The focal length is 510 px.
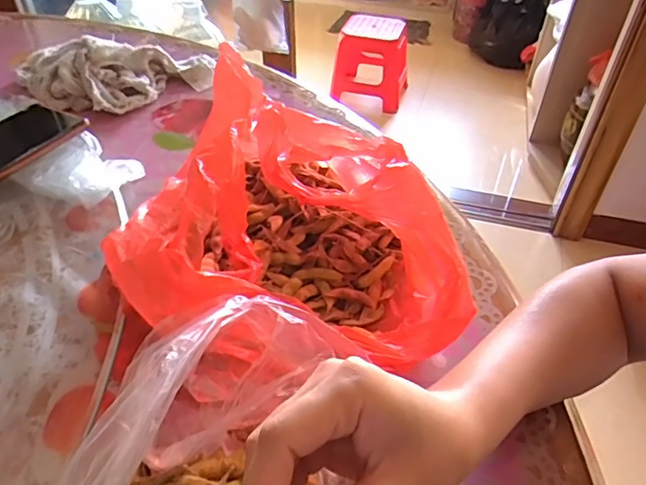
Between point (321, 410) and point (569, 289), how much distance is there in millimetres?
218

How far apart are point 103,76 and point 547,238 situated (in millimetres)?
1358

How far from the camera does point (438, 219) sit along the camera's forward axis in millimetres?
357

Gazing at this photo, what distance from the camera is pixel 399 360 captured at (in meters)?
0.333

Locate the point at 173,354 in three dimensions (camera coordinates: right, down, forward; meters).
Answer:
(-0.071, 0.053, 0.242)

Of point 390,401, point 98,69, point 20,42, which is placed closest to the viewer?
point 390,401

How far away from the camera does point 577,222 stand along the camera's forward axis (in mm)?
1512

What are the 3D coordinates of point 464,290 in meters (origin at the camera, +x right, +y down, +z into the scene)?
(0.101, 0.034, 0.358)

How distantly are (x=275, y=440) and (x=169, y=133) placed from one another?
46.1 cm

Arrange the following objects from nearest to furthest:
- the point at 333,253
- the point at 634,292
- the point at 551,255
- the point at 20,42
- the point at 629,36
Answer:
1. the point at 634,292
2. the point at 333,253
3. the point at 20,42
4. the point at 629,36
5. the point at 551,255

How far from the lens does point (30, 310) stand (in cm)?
38.5

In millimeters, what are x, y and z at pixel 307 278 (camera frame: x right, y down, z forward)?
(-12, 28, 400)

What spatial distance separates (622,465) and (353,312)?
1.021 m

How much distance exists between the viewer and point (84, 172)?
486 millimetres

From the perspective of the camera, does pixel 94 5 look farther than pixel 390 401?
Yes

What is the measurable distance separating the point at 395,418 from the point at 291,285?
198 mm

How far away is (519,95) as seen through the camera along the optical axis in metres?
2.196

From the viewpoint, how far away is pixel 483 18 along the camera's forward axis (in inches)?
90.50

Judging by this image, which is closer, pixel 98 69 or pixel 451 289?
pixel 451 289

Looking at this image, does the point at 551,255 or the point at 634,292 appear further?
the point at 551,255

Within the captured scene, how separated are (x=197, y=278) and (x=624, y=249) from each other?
1.602m

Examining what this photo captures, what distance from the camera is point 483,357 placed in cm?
28.2

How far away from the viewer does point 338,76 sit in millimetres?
2253
